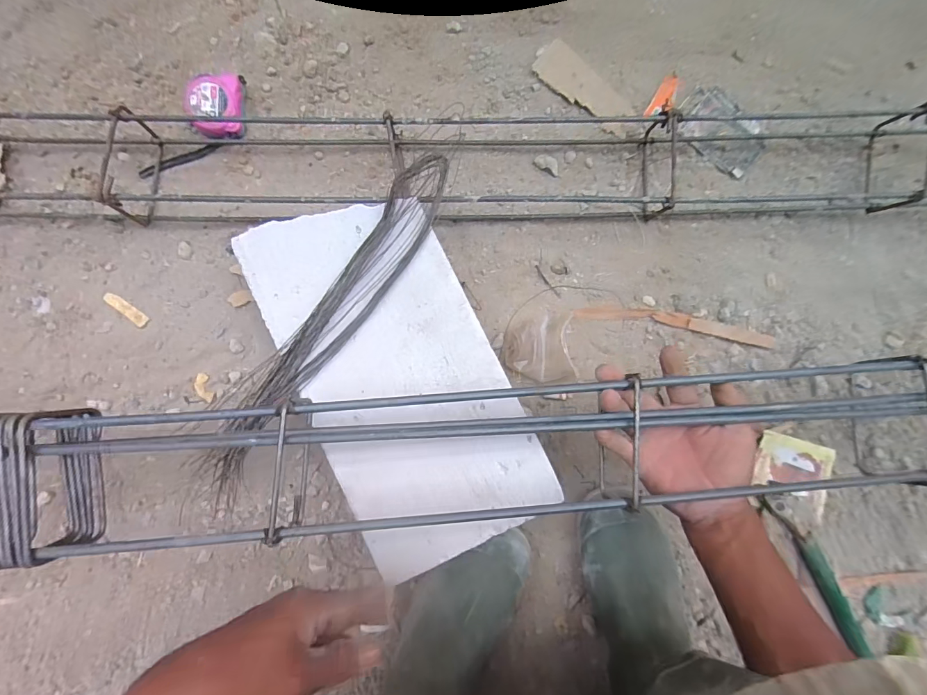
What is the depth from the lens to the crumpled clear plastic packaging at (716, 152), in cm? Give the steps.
Opposite edges: (684, 99), (755, 161)
True size parallel to the image plane ~ 12.5 cm
Size in the image = sqrt((755 - 684)**2 + (161 - 99)**2) = 94 px
Focal length ~ 420 px
Distance from the camera = focal length * true size / size in the image = 420 * 12.5 / 94 = 55.9 cm
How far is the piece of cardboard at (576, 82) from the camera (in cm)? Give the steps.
Opposite edges: (537, 51), (626, 131)
True size parallel to the image plane ~ 15.5 cm
Size in the image = sqrt((626 - 537)**2 + (131 - 51)**2) = 120 px
Distance from the camera = focal length * true size / size in the image = 420 * 15.5 / 120 = 54.2 cm
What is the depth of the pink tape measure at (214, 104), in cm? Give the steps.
Opposite edges: (214, 74), (214, 138)
True size parallel to the image plane ~ 7.9 cm
Size in the image = 138 - 74 = 64 px
Distance from the camera = focal length * true size / size in the image = 420 * 7.9 / 64 = 51.8 cm
